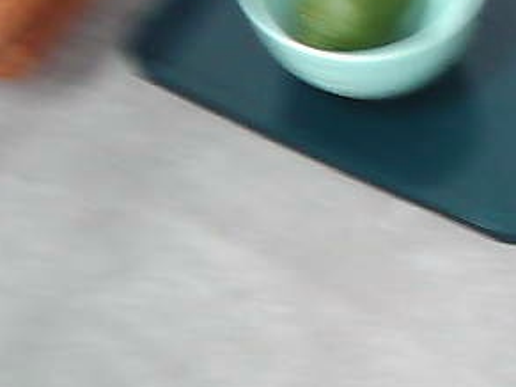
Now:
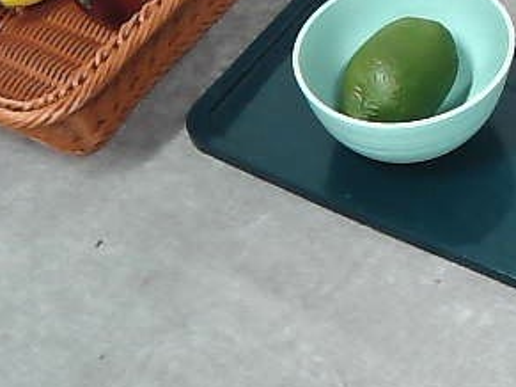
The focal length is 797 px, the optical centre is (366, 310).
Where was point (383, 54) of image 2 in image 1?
out of view
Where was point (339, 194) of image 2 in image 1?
[295, 130]
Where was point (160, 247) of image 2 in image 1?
[101, 185]
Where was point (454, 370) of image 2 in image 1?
[420, 320]
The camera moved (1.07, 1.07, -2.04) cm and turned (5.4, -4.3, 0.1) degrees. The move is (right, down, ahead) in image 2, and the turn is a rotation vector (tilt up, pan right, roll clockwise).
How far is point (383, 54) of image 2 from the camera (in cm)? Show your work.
In image 1: out of view, so can't triangulate
Depth ≈ 42.7 cm
